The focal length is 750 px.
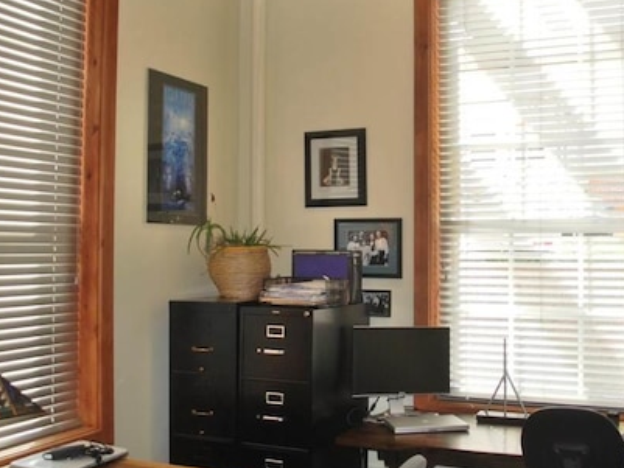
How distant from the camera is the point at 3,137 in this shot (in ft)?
9.22

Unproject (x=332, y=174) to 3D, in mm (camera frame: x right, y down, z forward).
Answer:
(106, -304, 3837)

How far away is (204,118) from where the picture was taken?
3.79 metres

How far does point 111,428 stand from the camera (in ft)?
10.5

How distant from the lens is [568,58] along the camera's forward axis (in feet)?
11.1

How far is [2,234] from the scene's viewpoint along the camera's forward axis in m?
2.81

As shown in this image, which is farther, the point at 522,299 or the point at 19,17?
the point at 522,299

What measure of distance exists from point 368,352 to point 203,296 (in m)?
0.94

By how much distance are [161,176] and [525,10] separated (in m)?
1.89

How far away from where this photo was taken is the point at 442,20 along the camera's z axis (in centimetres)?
369

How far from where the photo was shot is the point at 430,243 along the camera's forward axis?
11.8 ft

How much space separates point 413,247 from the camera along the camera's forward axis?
364cm

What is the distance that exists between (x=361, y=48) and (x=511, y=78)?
789mm

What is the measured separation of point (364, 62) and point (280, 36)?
532 mm

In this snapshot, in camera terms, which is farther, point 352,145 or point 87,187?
point 352,145

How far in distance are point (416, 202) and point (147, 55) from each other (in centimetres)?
143

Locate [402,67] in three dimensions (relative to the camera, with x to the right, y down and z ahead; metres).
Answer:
(0.45, -0.83, 3.70)

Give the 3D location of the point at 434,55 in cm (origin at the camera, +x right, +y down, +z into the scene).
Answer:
(61, -89, 366)

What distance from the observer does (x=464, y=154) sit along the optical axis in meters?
3.61

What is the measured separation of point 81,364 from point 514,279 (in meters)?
1.94
